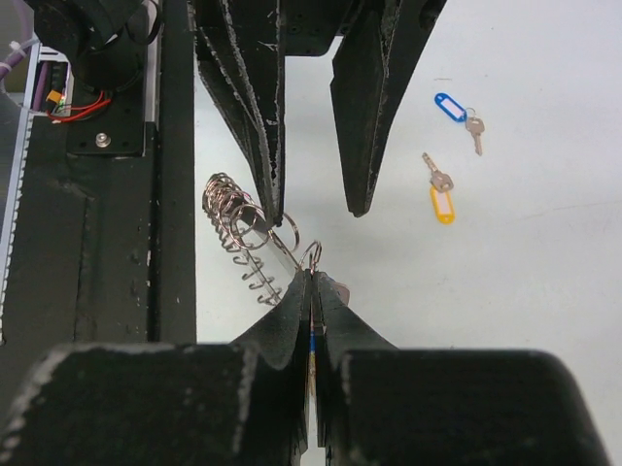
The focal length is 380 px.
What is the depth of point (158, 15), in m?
0.417
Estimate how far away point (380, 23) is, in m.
0.130
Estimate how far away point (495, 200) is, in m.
0.445
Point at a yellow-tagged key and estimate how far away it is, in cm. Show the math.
Pixel: (443, 208)
Edges: (439, 193), (448, 223)
Size in pixels = sqrt((448 - 439)^2 + (223 - 193)^2) = 31 px
Real size: about 3.7 cm
Depth = focal length * real size / size in pixels = 380 * 3.7 / 31 = 45.4 cm
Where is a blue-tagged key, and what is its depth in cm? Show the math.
Pixel: (457, 112)
Edges: (436, 94), (465, 119)
Size in pixels = sqrt((465 - 436)^2 + (119 - 94)^2) = 38 px
Real size: about 4.8 cm
Depth = focal length * real size / size in pixels = 380 * 4.8 / 38 = 48.0 cm
